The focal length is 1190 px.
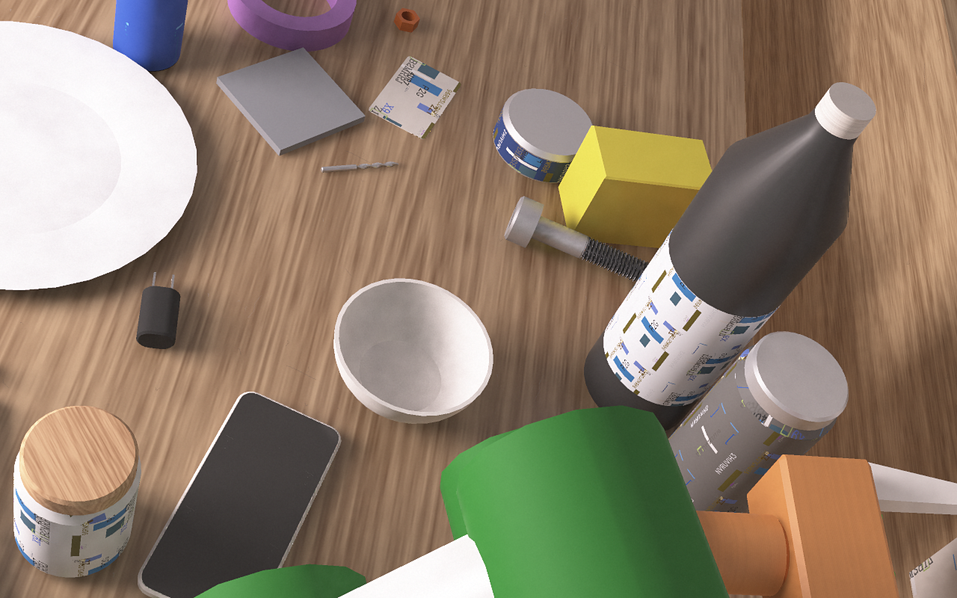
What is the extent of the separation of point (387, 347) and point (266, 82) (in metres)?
0.27

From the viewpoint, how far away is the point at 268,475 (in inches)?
30.37

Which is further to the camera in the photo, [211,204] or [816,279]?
[816,279]

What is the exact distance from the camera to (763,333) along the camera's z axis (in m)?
1.35

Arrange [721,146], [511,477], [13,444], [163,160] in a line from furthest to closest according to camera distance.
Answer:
[721,146]
[163,160]
[13,444]
[511,477]

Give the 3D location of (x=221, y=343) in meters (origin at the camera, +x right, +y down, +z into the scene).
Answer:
(-0.179, 0.031, 0.829)

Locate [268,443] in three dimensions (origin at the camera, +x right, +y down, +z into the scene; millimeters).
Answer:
(-139, 95, 785)

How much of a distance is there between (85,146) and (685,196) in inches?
18.39

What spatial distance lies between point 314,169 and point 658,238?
292 millimetres

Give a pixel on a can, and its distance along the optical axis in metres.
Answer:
(540, 133), 1.002 metres

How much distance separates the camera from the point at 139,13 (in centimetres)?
90.4

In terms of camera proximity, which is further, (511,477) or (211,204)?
(211,204)

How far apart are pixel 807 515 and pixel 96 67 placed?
0.63m

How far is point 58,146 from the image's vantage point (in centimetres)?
88.1

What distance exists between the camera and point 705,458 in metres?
0.82

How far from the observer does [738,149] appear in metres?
0.74

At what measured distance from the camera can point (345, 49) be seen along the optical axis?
104.2cm

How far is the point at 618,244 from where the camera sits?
1.00 metres

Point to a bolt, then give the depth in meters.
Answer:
[568, 240], 0.951 meters
